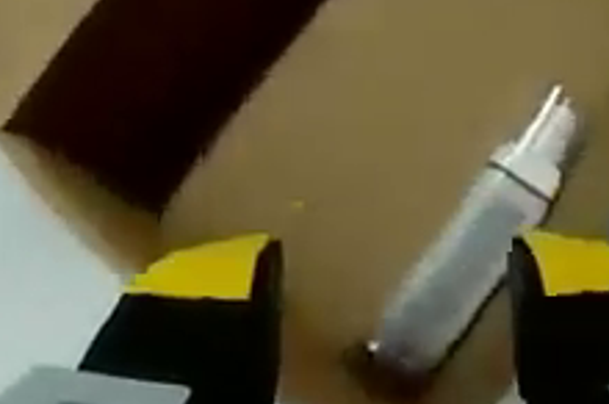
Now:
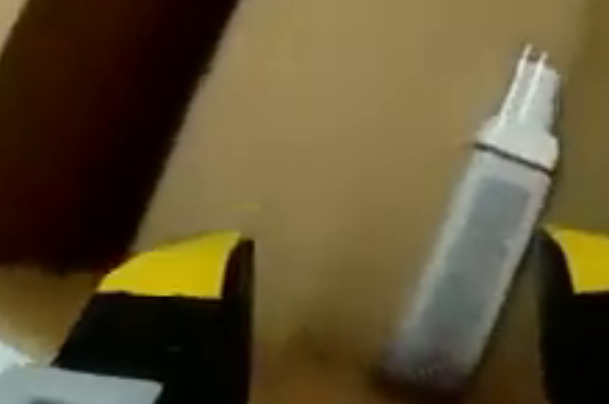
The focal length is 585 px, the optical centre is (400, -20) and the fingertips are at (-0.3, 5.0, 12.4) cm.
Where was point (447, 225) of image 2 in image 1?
[449, 228]
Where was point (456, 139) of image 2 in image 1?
[477, 162]
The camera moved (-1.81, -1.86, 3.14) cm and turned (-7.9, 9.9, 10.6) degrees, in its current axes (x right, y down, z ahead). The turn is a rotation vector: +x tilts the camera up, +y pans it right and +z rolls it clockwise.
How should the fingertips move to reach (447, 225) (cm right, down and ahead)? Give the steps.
In image 1: (449, 228)
Lens distortion: large, but it has little effect on this depth
Corrected for the turn = (449, 228) rotated by (7.9, -9.9, -10.6) degrees = (384, 133)
Parallax in y = 133 − 225 = -92 px
Pixels from centre = 133 − (-20) = 153 px
Depth = (focal length × move down − pixels from centre × move ahead) / parallax = (585 × (-1.86) − 153 × 3.14) / (-92) = (-1088.1 − 480.42) / (-92) = -1568.52 / (-92) = 17.0 cm
Right of the camera ≈ 1.5 cm
Down from the camera ≈ 7.7 cm
Offset = (right, down, depth) − fingertips = (1.5, 7.7, 17.0) − (-0.3, 5.0, 12.4) = (1.8, 2.7, 4.6) cm
Between the fingers? no
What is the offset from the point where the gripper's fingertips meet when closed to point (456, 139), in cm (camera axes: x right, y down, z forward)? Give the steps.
In image 1: (477, 162)
Lens distortion: small
Corrected for the turn = (477, 162) rotated by (7.9, -9.9, -10.6) degrees = (399, 68)
Parallax in y = 68 − 139 = -71 px
Pixels from centre = 68 − (-20) = 88 px
Depth = (focal length × move down − pixels from centre × move ahead) / parallax = (585 × (-1.86) − 88 × 3.14) / (-71) = (-1088.1 − 276.32) / (-71) = -1364.42 / (-71) = 19.2 cm
Right of the camera ≈ 1.9 cm
Down from the camera ≈ 5.4 cm
Offset = (right, down, depth) − fingertips = (1.9, 5.4, 19.2) − (-0.3, 5.0, 12.4) = (2.2, 0.4, 6.8) cm
Between the fingers? no
